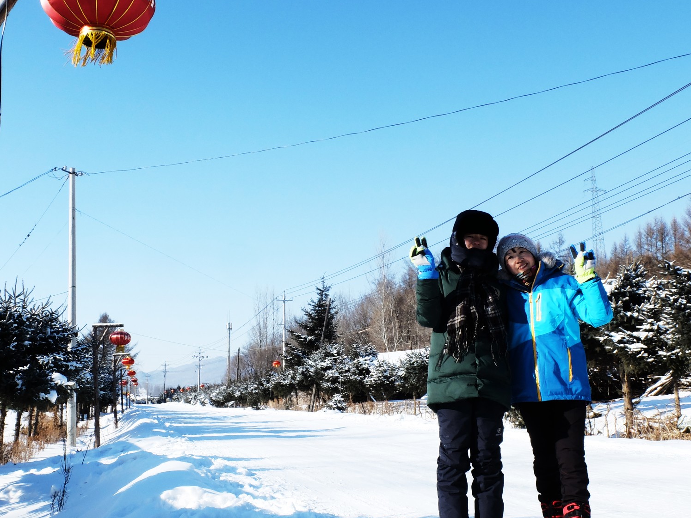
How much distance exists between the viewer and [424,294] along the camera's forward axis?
10.5ft

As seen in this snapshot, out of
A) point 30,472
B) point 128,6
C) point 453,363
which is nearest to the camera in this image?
point 453,363

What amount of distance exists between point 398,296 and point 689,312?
4749 cm

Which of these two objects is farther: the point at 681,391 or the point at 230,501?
the point at 681,391

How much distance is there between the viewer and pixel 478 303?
3205 mm

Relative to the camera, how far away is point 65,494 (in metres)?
6.43

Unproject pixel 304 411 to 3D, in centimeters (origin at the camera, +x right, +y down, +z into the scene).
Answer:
(-211, 768, 2873)

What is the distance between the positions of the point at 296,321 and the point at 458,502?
3842 centimetres

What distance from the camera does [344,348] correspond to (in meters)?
30.2

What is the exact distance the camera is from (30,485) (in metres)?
7.81

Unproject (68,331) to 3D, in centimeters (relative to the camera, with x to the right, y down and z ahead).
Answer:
(-724, 191, 1442)

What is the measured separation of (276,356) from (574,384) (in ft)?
174

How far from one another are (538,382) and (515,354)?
0.67 feet

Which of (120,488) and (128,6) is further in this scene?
(120,488)

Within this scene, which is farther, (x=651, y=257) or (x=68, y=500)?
(x=651, y=257)

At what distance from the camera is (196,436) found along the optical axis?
558 inches

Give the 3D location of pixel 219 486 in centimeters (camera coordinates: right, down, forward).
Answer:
(-122, 220, 543)

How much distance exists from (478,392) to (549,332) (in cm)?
55

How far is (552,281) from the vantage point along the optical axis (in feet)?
11.0

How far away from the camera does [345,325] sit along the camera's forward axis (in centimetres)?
6608

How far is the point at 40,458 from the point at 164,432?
317 cm

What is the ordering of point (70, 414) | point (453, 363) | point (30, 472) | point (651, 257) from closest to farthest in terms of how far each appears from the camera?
point (453, 363) < point (30, 472) < point (70, 414) < point (651, 257)

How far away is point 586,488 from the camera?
3020mm
